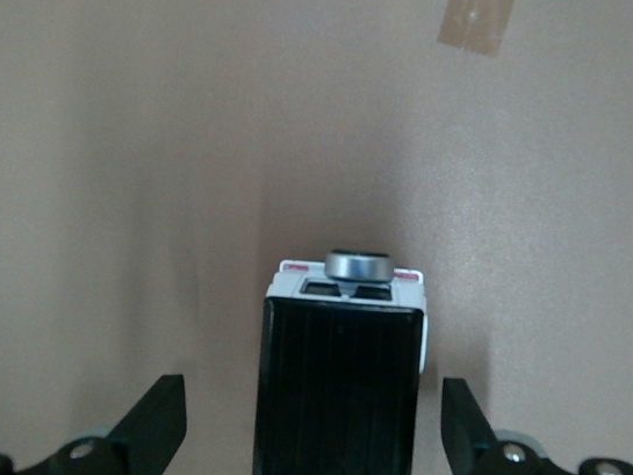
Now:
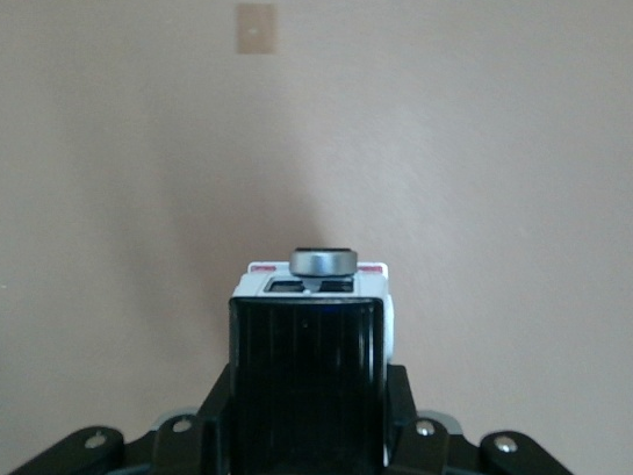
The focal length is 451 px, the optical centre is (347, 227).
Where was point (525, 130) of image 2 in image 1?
out of view
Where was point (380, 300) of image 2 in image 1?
moved
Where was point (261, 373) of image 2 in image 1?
moved
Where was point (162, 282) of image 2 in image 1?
[215, 349]
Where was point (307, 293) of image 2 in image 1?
moved
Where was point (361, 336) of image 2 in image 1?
moved
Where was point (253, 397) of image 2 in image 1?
moved
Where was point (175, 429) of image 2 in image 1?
on the gripper
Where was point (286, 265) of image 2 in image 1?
moved
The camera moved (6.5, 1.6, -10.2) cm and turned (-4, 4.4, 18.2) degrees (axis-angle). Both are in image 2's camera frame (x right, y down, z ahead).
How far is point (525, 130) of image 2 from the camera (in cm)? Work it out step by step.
Same point in image 1: out of view, so can't triangulate
Depth ~ 27.9 cm
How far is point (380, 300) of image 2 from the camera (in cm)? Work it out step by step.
Same point in image 1: it moved, so can't triangulate
Depth ~ 13.6 cm
